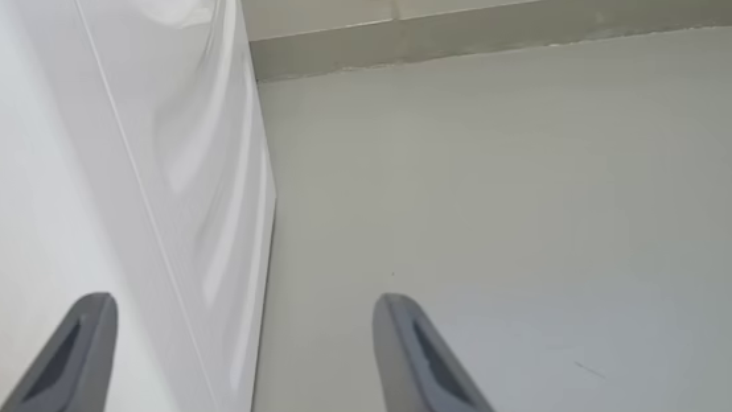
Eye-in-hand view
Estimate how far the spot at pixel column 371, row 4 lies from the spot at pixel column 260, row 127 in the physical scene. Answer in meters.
0.385 meters.

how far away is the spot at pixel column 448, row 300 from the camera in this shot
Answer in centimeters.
59.9 centimeters.

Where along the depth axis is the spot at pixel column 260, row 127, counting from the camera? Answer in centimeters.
62.0 centimeters.

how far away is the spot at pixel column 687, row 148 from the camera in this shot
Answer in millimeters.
748 millimeters.

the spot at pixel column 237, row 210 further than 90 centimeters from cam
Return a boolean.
False

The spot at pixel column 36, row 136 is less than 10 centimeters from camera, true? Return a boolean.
False

